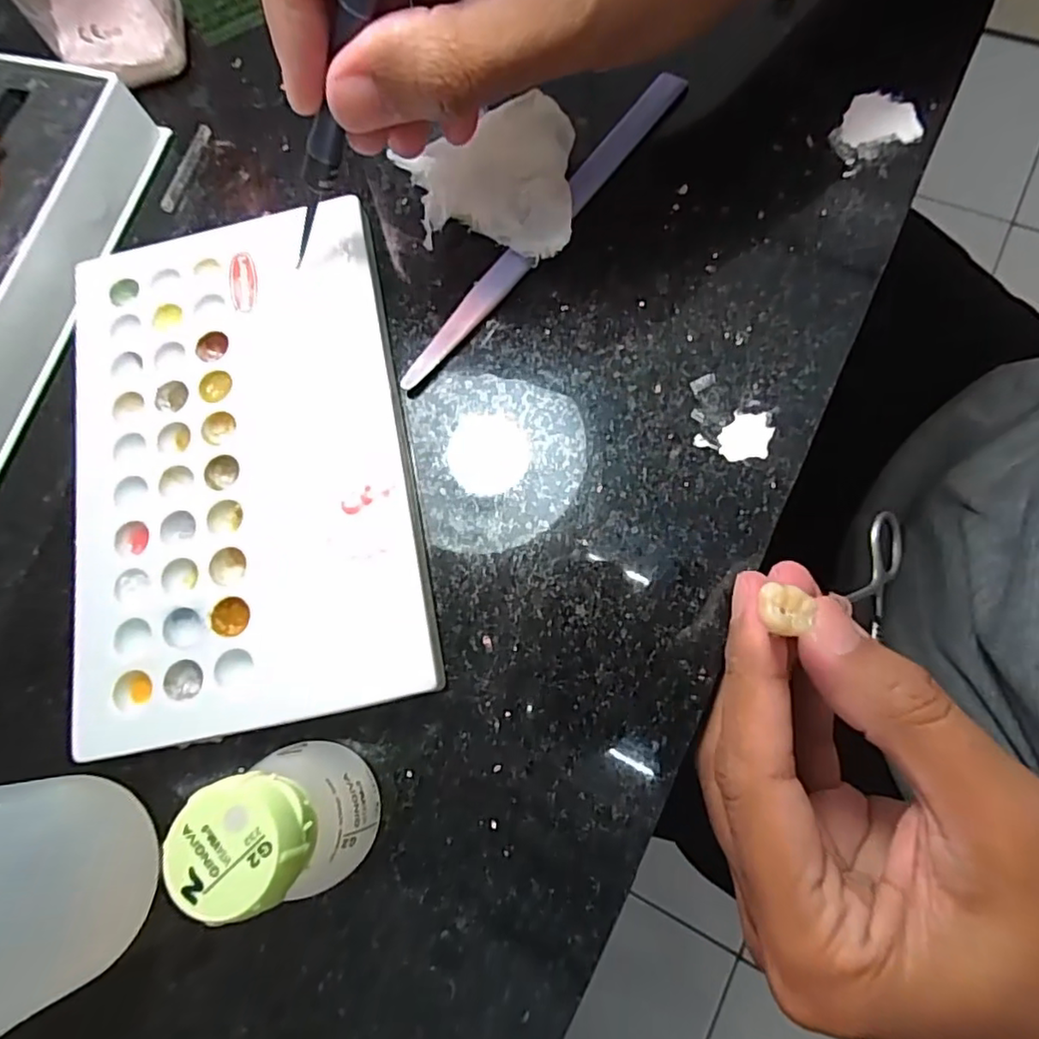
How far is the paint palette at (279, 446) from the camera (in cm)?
17.1
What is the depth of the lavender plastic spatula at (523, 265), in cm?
19.1
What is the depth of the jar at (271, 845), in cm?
13.2
